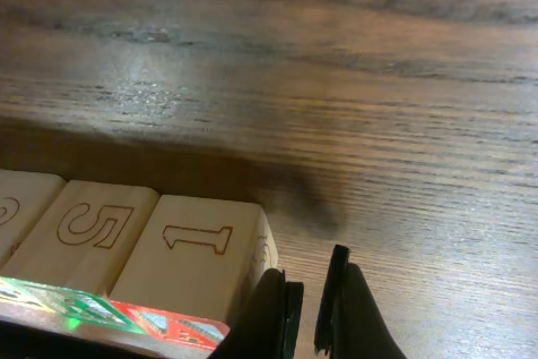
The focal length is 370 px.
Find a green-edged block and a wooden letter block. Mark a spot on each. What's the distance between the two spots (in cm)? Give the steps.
Green-edged block: at (80, 306), depth ~ 9.5 cm
Wooden letter block: at (204, 253), depth ~ 8.6 cm
Difference across the image ~ 3.8 cm
Depth difference = 9.5 - 8.6 = 0.9 cm
Straight-line distance = sqrt(difference across the image**2 + depth difference**2) = sqrt(3.8**2 + 0.9**2) = 3.9 cm
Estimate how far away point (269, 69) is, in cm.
6.5
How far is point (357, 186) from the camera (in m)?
0.083
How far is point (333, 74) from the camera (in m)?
0.062
